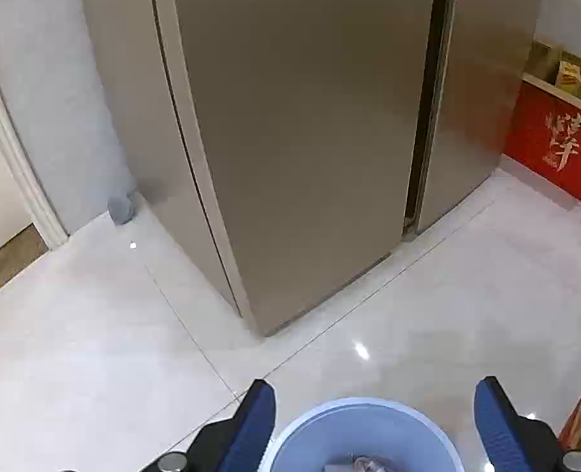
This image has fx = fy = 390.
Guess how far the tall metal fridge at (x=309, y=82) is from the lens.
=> ~49.3 centimetres
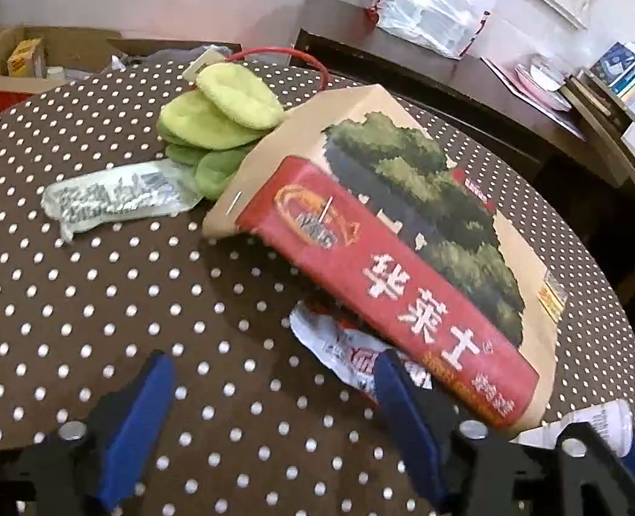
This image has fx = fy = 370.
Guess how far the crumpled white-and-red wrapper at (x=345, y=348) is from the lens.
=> ~13.8 centimetres
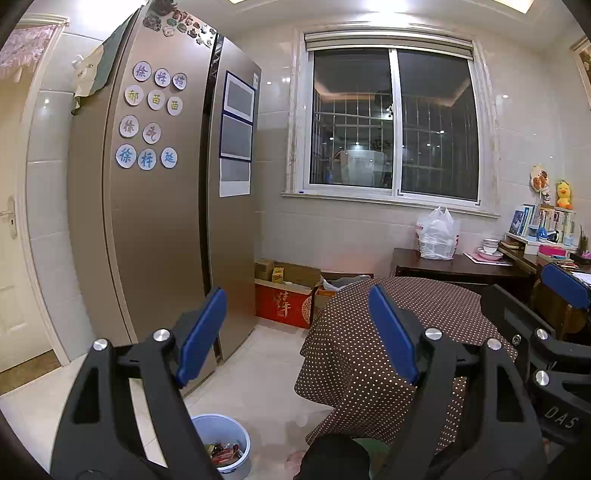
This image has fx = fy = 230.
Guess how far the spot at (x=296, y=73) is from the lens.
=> ~142.2 centimetres
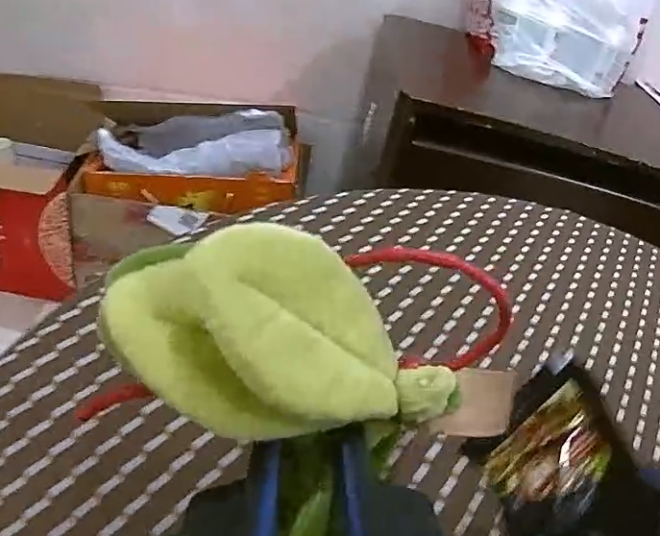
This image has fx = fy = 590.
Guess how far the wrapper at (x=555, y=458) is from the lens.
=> ~16.2 centimetres
